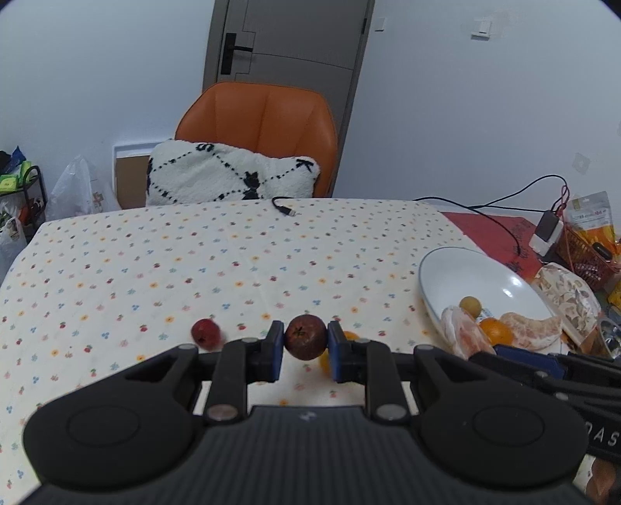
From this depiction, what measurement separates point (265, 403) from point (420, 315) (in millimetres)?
192

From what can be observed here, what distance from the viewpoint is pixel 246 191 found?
74.5 centimetres

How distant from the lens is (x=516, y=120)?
709 millimetres

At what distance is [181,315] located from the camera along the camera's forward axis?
24.5 centimetres

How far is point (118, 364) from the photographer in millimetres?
188

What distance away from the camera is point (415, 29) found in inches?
39.48

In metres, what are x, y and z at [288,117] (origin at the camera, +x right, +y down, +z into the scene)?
(-0.057, -0.425, 0.796)

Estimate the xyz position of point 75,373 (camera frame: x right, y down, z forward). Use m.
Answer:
(-0.191, 0.094, 0.166)

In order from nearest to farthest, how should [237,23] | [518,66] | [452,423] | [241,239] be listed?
[452,423] < [241,239] < [518,66] < [237,23]

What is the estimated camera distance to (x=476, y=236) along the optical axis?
50.2 centimetres

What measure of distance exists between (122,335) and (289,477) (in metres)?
0.233

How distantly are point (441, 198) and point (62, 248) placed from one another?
4.079ft

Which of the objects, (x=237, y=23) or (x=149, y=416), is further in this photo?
(x=237, y=23)

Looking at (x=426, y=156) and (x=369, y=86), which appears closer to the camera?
(x=426, y=156)

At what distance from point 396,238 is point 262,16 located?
4.830 ft

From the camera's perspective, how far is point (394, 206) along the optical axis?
1.725ft

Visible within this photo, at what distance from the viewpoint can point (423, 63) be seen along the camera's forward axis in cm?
103.1

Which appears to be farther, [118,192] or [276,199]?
[118,192]

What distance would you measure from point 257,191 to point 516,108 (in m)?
0.919

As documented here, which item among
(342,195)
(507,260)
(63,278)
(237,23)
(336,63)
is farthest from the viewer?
(342,195)

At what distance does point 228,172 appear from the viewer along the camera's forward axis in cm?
72.6

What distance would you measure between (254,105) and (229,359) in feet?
2.879

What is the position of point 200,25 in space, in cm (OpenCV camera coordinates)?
(-54.6, -119.7, 103.9)
